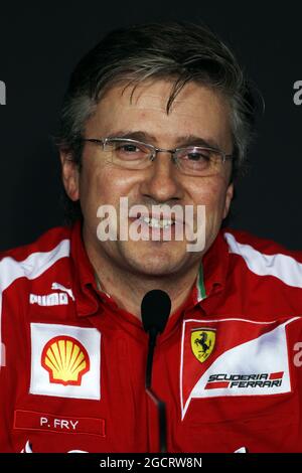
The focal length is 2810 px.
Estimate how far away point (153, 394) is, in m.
2.28
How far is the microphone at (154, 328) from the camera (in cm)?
239.6
